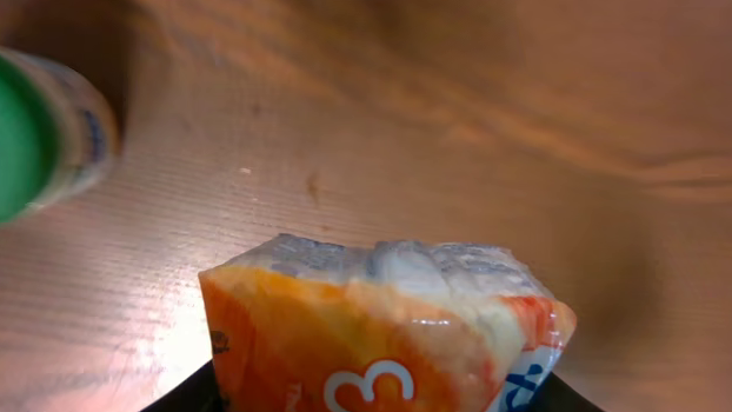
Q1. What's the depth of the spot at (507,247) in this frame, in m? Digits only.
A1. 0.264

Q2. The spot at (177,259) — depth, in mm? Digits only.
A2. 218

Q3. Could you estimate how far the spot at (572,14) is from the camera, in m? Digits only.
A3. 0.232

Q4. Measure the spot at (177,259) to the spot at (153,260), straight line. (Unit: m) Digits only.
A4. 0.012

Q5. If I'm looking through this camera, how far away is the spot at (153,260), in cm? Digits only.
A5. 21.5

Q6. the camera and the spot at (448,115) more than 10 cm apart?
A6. Yes.

